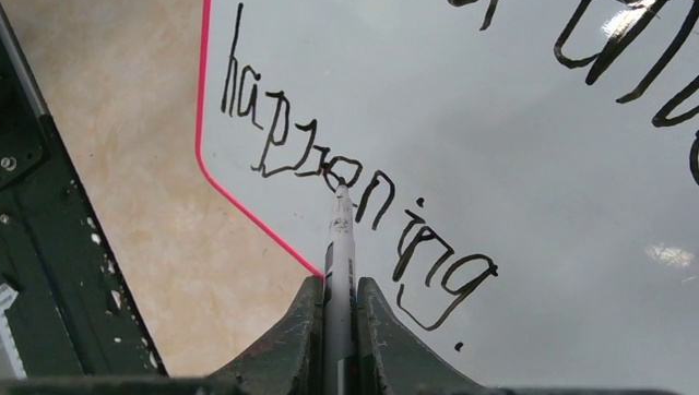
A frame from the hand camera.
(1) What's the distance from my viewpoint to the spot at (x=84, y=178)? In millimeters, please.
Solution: roughly 452 millimeters
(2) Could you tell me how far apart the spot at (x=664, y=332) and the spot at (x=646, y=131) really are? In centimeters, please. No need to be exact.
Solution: roughly 9 centimeters
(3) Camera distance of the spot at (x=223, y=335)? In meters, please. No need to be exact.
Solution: roughly 0.39 meters
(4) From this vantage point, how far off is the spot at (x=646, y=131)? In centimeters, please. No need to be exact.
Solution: roughly 18 centimeters
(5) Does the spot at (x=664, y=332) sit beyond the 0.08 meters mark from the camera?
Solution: yes
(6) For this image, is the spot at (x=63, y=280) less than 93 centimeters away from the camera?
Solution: yes
